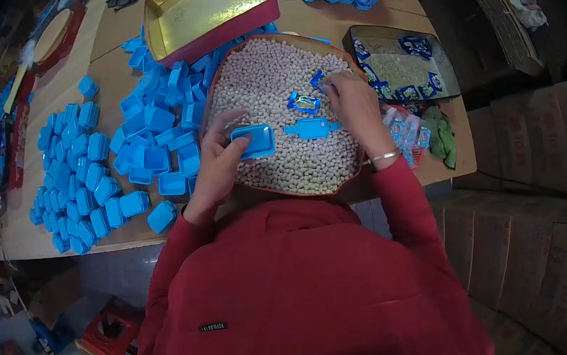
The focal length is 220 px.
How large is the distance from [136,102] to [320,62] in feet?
1.276

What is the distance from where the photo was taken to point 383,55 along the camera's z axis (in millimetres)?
432

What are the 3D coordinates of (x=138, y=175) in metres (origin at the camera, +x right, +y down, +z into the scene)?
(-0.308, -0.009, 0.390)

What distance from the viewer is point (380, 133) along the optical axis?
0.987 ft

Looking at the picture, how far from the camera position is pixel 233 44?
355mm

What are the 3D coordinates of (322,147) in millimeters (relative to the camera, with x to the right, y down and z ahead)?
(72, -55, 395)

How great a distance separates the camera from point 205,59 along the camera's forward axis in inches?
13.82

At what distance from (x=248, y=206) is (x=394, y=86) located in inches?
16.47

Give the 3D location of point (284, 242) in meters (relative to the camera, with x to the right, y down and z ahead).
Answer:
(0.000, 0.075, 0.246)

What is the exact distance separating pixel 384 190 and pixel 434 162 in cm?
24.3

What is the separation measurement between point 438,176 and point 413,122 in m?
0.162

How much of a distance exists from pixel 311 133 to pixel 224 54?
0.742 ft

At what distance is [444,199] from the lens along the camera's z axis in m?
1.007

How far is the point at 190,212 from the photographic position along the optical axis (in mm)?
287

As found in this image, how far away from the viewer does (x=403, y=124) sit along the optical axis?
1.285ft

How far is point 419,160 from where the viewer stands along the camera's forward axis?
38.7 centimetres

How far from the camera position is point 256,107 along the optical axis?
1.287 feet

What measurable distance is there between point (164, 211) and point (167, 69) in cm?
27.1
